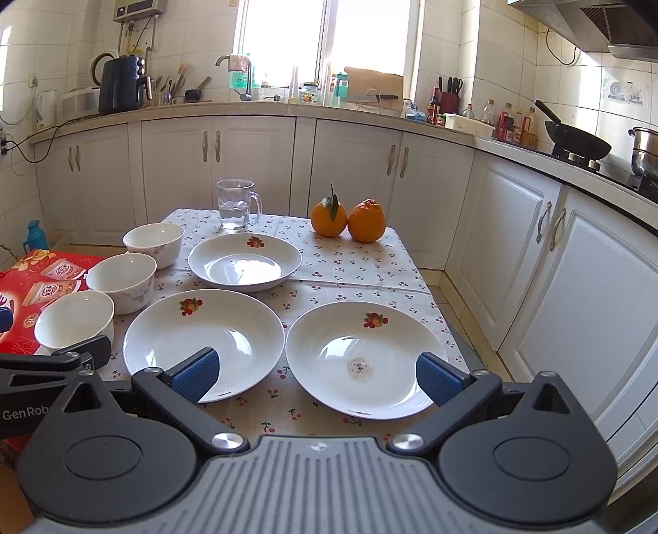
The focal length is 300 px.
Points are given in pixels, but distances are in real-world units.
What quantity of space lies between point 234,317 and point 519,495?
14.51 inches

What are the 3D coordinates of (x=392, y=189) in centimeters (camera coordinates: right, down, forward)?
(34.3, -42.8, 134.6)

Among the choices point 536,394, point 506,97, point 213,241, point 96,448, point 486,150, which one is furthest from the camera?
point 506,97

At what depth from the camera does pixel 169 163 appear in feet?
4.102

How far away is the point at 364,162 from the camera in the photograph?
1.278m

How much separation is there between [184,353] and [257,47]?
187.2 cm

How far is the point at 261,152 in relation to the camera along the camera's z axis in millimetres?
1252

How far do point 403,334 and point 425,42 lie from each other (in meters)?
1.872

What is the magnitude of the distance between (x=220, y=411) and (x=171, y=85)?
1.869m

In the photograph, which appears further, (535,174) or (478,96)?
(478,96)

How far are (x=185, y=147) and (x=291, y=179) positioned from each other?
52.4cm

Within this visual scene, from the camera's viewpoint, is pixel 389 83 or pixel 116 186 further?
pixel 389 83

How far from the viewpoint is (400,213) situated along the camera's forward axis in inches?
55.47

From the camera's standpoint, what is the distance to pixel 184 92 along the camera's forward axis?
4.748ft

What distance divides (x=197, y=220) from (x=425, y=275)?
1255 millimetres

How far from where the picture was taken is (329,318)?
1.254ft

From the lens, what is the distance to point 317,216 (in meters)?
0.633

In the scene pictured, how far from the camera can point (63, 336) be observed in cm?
27.5

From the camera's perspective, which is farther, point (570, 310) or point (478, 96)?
point (478, 96)

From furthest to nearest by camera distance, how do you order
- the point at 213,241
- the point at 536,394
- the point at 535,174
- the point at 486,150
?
the point at 486,150
the point at 535,174
the point at 213,241
the point at 536,394

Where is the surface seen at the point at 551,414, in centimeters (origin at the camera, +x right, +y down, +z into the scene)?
(5.7, 3.2, 5.3)

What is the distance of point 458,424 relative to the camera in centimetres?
6.1

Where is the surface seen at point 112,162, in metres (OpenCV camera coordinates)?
(-1.047, -0.611, 1.213)
